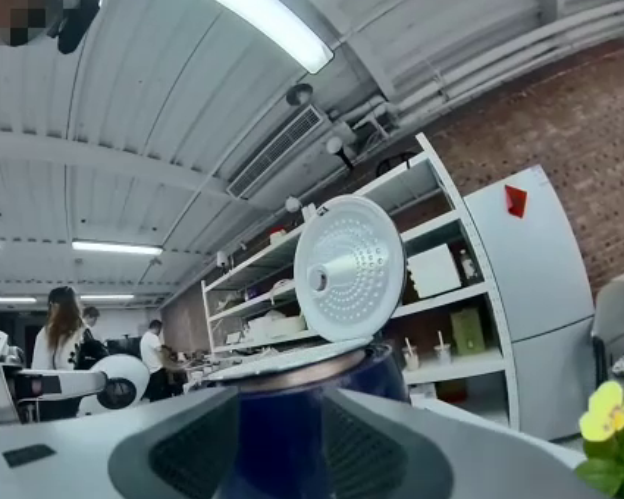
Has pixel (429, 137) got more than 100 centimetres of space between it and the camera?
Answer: Yes
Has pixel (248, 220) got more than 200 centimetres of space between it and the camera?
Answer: Yes
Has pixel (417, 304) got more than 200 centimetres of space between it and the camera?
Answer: No
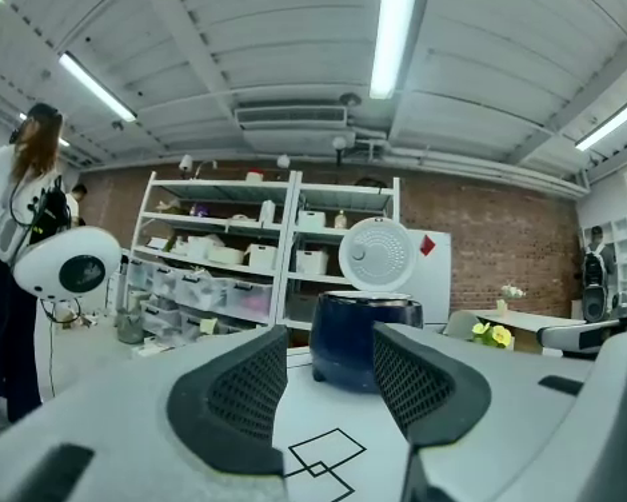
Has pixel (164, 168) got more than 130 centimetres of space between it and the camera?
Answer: Yes
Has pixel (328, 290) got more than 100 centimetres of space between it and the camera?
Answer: Yes
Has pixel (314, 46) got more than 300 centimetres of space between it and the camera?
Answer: No
